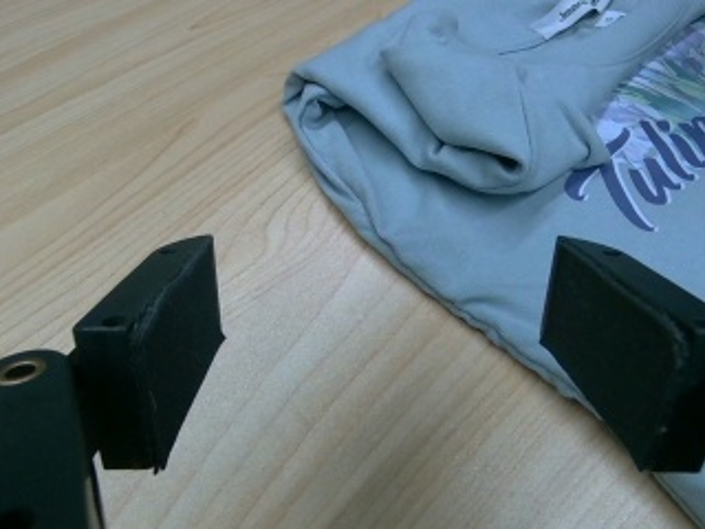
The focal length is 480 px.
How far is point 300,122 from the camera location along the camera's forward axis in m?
0.200

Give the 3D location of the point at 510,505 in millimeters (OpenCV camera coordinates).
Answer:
(43, 66, 132)

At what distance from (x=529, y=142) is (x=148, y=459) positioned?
149 mm

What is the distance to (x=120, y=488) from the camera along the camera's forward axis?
136 millimetres

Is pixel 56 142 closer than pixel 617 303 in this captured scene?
No

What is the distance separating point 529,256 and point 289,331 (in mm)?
89

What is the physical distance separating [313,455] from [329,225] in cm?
8.3

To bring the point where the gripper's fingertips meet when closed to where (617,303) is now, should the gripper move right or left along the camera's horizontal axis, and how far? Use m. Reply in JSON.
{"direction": "right", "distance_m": 0.029}

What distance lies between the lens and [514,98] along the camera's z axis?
169 millimetres

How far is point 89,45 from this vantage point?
0.249m

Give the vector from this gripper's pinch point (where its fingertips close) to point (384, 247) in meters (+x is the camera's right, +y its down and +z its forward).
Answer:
(0.004, -0.008, 0.061)

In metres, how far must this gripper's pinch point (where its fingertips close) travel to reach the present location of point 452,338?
0.057

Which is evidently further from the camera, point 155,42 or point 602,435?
point 155,42

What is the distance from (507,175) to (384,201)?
0.149ft

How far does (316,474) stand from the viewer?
13.7 cm

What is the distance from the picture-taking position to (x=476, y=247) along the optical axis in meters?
0.174

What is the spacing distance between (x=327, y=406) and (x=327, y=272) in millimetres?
48

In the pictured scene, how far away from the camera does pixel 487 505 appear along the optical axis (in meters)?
0.132

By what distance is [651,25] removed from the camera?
0.230 metres

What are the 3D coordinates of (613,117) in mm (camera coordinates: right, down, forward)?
(113, -64, 209)

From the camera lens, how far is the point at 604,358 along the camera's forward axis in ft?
0.233

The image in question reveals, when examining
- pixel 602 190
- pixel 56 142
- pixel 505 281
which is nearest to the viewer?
pixel 505 281

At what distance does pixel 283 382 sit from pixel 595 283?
10.4 cm

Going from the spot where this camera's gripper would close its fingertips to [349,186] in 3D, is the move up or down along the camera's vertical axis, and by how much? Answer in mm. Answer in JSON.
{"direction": "up", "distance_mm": 32}

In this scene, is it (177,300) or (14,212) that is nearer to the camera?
(177,300)

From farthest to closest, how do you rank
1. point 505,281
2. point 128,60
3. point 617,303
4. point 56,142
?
point 128,60 → point 56,142 → point 505,281 → point 617,303

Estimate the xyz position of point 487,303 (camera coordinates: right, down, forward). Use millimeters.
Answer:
(45, 13, 160)
